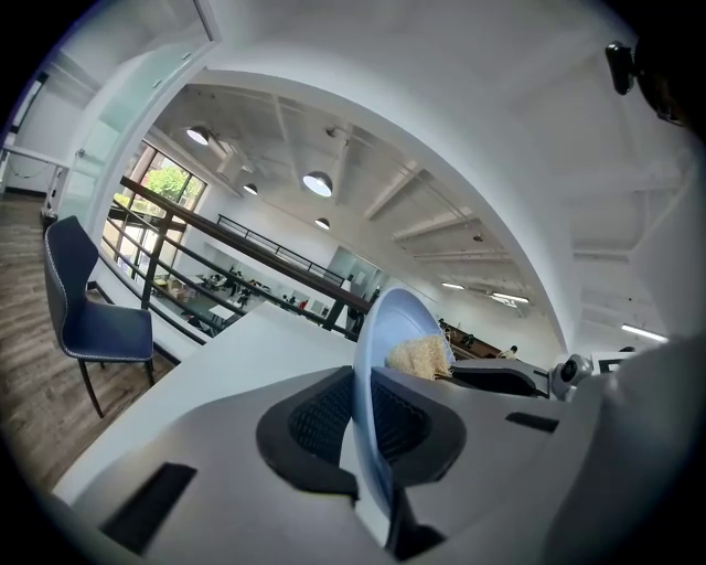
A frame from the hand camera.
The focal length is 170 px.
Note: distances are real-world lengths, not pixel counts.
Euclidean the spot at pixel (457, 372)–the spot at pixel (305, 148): 523 centimetres
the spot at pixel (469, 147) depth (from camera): 101 centimetres
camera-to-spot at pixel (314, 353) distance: 62 centimetres
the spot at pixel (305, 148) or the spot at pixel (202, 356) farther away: the spot at pixel (305, 148)
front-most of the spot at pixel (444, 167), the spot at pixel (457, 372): the spot at pixel (457, 372)
